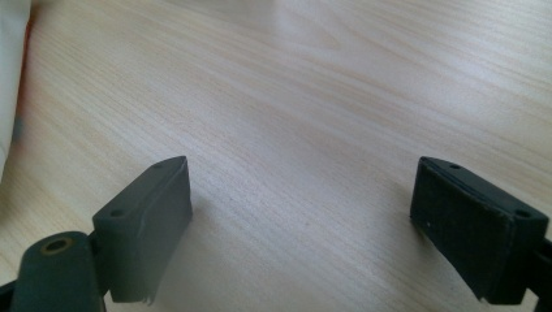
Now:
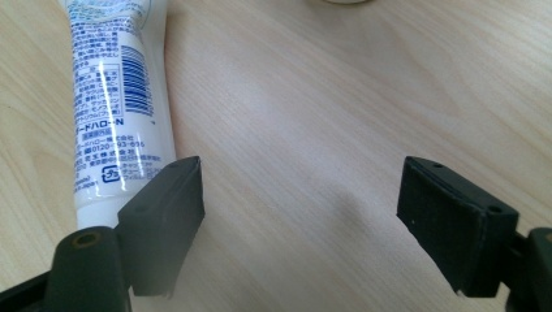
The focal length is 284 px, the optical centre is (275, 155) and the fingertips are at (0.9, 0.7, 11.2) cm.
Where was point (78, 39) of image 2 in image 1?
out of view
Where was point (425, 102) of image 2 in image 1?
[305, 41]
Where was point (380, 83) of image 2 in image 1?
[259, 32]
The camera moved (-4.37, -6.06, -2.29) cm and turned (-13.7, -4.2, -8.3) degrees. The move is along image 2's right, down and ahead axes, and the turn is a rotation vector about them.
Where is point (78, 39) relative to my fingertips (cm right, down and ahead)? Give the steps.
In image 1: out of view, so can't triangulate
Depth by eye ~ 11.8 cm
Right of the camera = (x - centre x) * depth / focal length = (78 - 275) * 11.8 / 284 = -8.2 cm
Down from the camera = (y - centre y) * depth / focal length = (39 - 155) * 11.8 / 284 = -4.8 cm
From the fingertips = (right, down, depth) - fingertips = (-8.2, -4.8, 11.8) - (0.9, 0.7, 11.2) = (-9.1, -5.5, 0.6) cm
If I closed now, would that point be between the fingertips? no
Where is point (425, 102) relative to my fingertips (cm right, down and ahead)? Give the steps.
In image 1: (305, 41)
Lens distortion: small
Without the rotation = (305, 41) rotated by (13.7, 4.2, 8.3) degrees = (356, -42)
Disparity in y = -42 - 102 = -144 px
Pixels from centre = -42 - 155 = -197 px
Depth = (focal length * move down - pixels from centre * move ahead) / disparity = (284 * (-6.06) - (-197) * (-2.29)) / (-144) = (-1721.04 - 451.13) / (-144) = -2172.17 / (-144) = 15.1 cm
Right of the camera = (x - centre x) * depth / focal length = (425 - 275) * 15.1 / 284 = 8.0 cm
Down from the camera = (y - centre y) * depth / focal length = (102 - 155) * 15.1 / 284 = -2.8 cm
From the fingertips = (right, down, depth) - fingertips = (8.0, -2.8, 15.1) - (0.9, 0.7, 11.2) = (7.1, -3.5, 3.9) cm
If I closed now, would that point be between the fingertips? no
